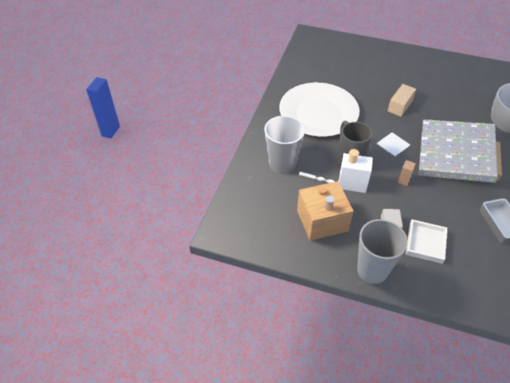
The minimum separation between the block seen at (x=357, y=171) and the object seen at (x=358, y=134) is 0.012 m.
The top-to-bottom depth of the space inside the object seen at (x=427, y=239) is 0.012 m.
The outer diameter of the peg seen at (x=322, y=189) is 0.017 m.
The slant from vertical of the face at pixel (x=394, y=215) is 90°.
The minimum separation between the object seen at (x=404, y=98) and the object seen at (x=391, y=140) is 0.067 m.
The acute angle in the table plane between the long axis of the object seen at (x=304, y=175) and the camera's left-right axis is 20°.
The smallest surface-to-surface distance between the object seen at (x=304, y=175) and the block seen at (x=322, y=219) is 0.047 m.
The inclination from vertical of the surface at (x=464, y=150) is 82°.
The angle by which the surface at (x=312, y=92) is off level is 23°.
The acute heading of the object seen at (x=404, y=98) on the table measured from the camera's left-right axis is 56°.
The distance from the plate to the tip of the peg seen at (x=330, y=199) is 0.027 m.
